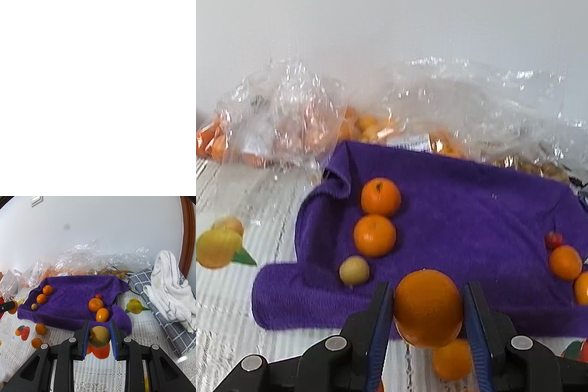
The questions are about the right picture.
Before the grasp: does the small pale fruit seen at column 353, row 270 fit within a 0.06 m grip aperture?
Yep.
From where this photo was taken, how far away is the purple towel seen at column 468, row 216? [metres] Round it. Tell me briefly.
It's roughly 0.33 m from the lens.
